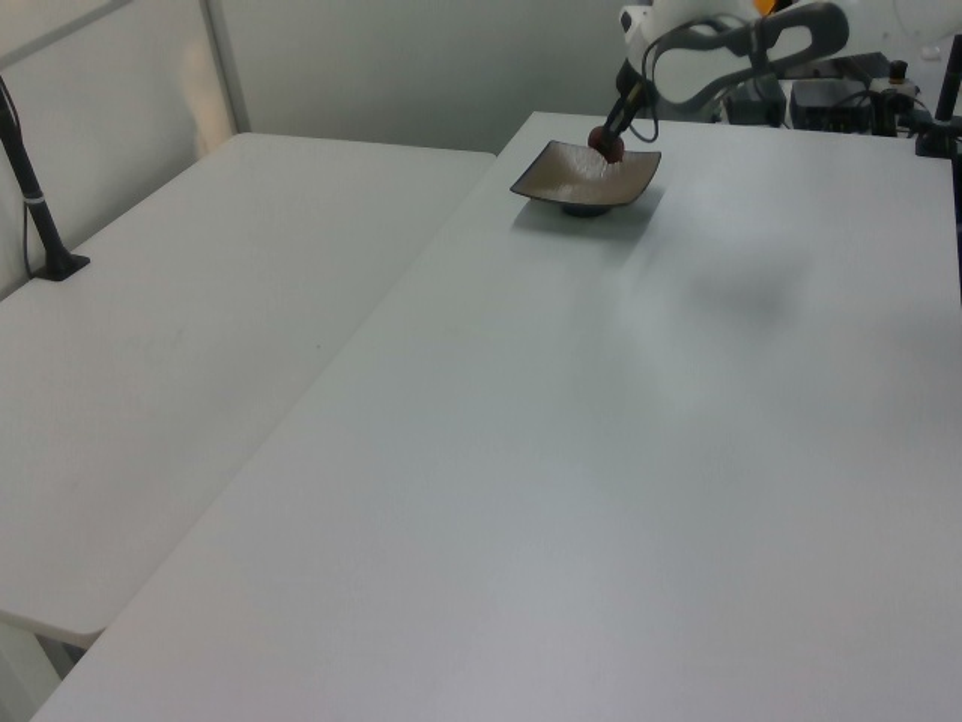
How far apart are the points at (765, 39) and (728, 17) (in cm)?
13.9
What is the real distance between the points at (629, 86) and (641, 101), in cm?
2.9
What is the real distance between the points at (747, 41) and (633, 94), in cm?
27.3
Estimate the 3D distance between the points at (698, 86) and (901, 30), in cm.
23.6
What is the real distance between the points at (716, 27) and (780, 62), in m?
0.13
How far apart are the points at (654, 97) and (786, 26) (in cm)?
31.0
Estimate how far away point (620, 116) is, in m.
1.37
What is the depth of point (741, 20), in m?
1.18
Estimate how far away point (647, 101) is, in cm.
134.6
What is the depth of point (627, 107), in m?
1.36
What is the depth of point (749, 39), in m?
1.08
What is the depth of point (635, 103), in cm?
135.0
